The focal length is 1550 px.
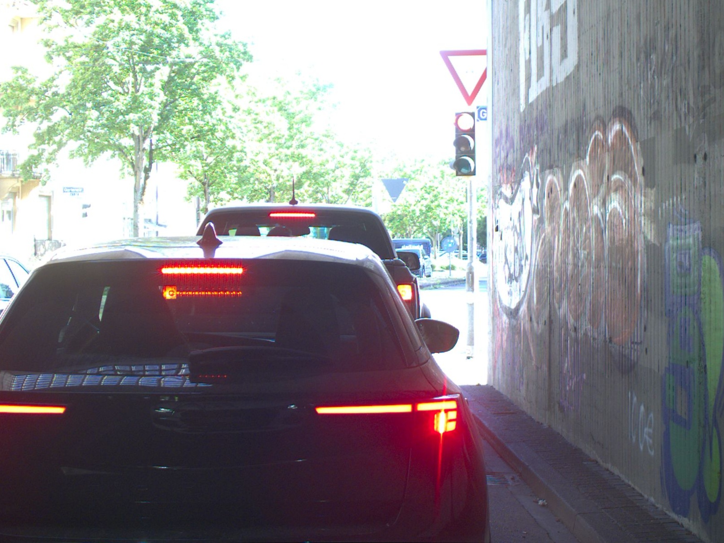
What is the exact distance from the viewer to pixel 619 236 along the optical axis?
9772 mm

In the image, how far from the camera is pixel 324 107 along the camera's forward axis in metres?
78.6

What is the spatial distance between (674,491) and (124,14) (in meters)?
50.0

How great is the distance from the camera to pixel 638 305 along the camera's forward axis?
9.10 meters

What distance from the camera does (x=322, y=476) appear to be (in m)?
4.29

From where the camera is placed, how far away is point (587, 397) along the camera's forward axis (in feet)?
35.7

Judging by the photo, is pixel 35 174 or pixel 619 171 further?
pixel 35 174

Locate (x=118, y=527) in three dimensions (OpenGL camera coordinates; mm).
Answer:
(-668, -699, -4253)

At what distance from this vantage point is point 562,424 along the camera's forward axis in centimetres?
1189

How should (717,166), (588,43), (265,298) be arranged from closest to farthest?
(265,298)
(717,166)
(588,43)

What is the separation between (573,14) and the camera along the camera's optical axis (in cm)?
1142

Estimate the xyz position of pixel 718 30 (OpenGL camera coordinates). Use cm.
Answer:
(166, 112, -724)

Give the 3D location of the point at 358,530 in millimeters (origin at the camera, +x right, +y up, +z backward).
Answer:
(-10, -717, -4331)

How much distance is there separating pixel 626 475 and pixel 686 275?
193 centimetres

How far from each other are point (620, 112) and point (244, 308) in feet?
17.7

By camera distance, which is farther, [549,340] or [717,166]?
[549,340]

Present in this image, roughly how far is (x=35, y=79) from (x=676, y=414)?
164 ft

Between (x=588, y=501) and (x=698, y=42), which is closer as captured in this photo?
(x=698, y=42)

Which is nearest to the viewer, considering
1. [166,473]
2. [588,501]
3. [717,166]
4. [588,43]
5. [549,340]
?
[166,473]

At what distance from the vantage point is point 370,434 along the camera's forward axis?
4305mm

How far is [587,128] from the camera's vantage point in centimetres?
1080

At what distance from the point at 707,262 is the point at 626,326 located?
211cm

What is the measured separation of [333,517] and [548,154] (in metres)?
8.61
